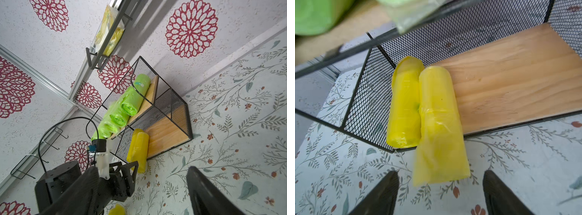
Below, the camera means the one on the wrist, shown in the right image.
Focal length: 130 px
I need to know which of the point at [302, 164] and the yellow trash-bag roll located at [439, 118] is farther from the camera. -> Of the pair the point at [302, 164] and the yellow trash-bag roll located at [439, 118], the one farther out is the point at [302, 164].
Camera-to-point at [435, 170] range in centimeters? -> From where the picture was taken, the point at [435, 170] is about 12.3cm away.
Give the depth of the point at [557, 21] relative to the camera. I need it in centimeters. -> Measured from the camera, the point at [557, 21] is 21.1cm away.
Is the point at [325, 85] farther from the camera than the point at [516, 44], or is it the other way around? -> Of the two, the point at [325, 85] and the point at [516, 44], the farther is the point at [325, 85].
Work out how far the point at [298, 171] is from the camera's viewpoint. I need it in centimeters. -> The camera sees the point at [298, 171] at a depth of 27.0cm.
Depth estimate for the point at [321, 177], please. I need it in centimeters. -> The point at [321, 177] sits 24.0cm from the camera.
